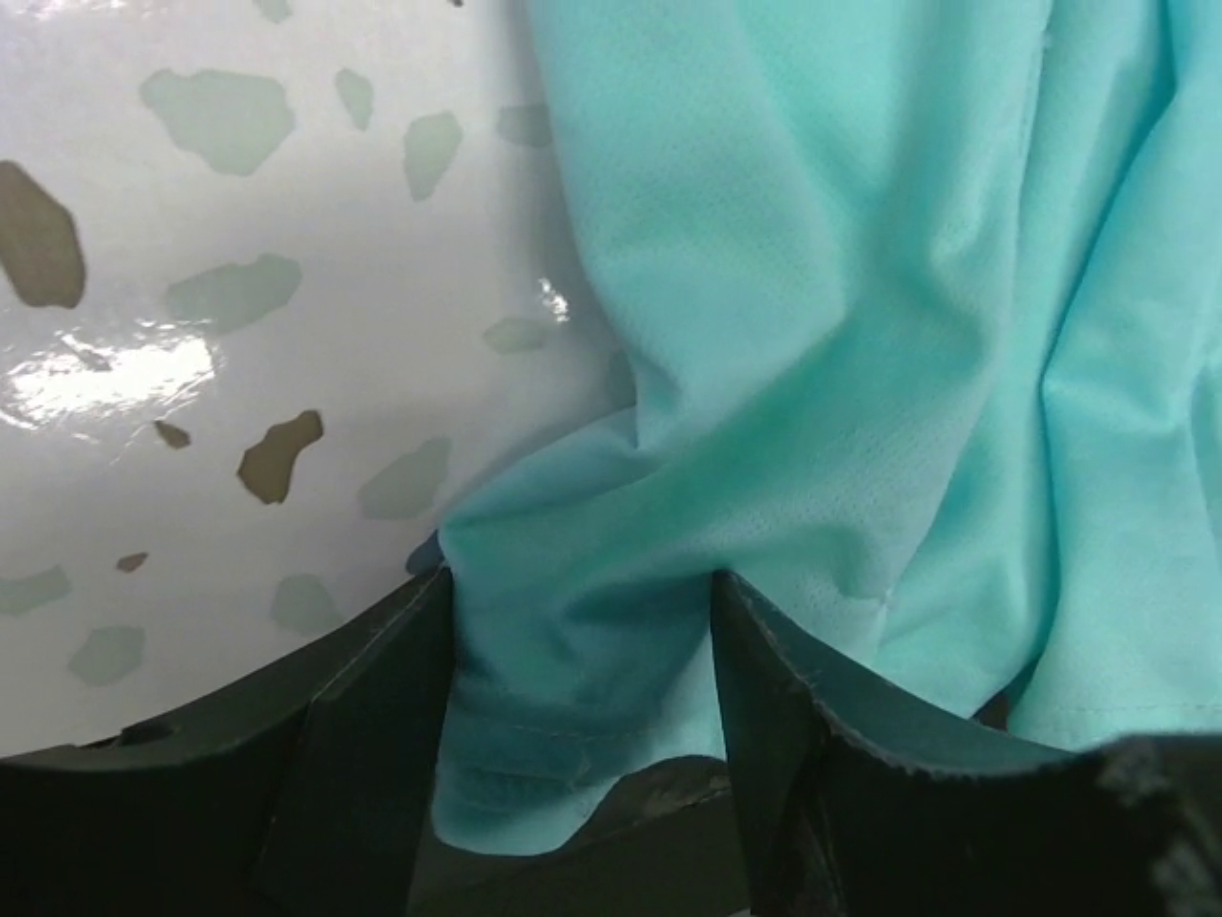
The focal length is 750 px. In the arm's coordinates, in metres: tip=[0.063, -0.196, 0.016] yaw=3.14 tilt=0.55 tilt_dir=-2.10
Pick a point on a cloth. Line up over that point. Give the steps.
Cloth: pixel (902, 243)
Going straight down, the gripper lands at: (582, 587)
Offset right in the picture ≈ 0.064 m
Offset up in the picture ≈ 0.065 m
Picture right, in the arm's axes = (cos(yaw), sin(yaw)) = (cos(3.14), sin(3.14)) = (-1.000, 0.002)
Picture up, in the arm's axes = (-sin(yaw), cos(yaw)) = (-0.002, -1.000)
Move = offset right × picture right + offset up × picture up = 0.064 × (-1.000, 0.002) + 0.065 × (-0.002, -1.000) = (-0.064, -0.065) m
Target = tip + move = (0.063, -0.196) + (-0.064, -0.065) = (-0.001, -0.261) m
Length of the move = √((-0.064)² + (-0.065)²) = 0.091 m
Already lined up (within 0.02 m)? 0.091 ≥ 0.02, so no
